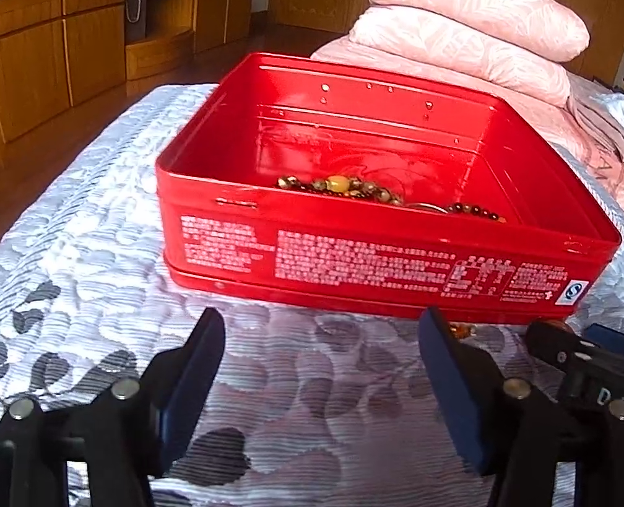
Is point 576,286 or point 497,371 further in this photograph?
point 576,286

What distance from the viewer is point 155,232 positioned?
0.216 meters

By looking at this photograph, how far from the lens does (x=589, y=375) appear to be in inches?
3.97

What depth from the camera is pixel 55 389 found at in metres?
0.132

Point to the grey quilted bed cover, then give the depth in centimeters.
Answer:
(87,262), 18.9 centimeters

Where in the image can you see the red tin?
(384, 262)

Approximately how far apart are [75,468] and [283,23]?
4223 millimetres

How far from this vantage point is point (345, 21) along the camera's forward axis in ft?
10.854

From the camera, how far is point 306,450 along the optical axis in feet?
0.444

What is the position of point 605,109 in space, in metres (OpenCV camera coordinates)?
(0.890, -0.417, 0.834)

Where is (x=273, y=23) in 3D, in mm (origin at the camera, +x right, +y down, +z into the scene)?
(-417, -2346, 3389)

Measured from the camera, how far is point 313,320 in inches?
7.24

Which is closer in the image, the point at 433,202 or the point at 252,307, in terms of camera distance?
the point at 252,307

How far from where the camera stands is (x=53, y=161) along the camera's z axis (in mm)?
1148

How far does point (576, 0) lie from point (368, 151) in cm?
350.8

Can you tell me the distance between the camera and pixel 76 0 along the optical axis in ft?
3.488

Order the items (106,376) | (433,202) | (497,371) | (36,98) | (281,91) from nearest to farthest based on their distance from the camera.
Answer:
(497,371) → (106,376) → (433,202) → (281,91) → (36,98)

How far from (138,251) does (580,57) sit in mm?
3746

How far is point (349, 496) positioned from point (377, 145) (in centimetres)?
30.2
